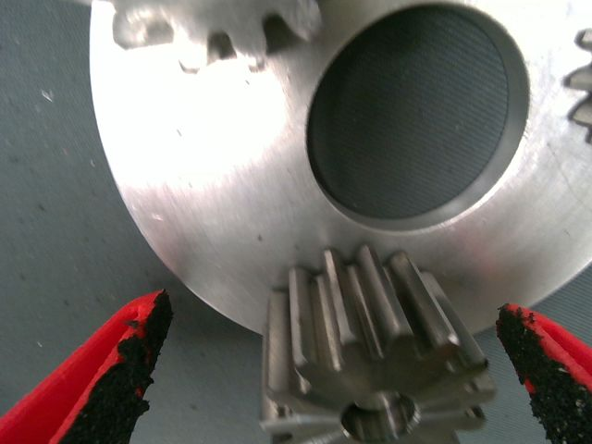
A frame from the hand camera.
From the viewpoint of this photo, the point at (348, 239) is 94 millimetres away.
The gear located at (371, 355) appears at a camera distance of 72 millimetres.
Seen from the camera, the point at (68, 166) lies at a depth of 86 millimetres.
The camera sees the point at (397, 326) at a depth of 70 millimetres.
The point at (267, 275) sits 97 millimetres from the camera.
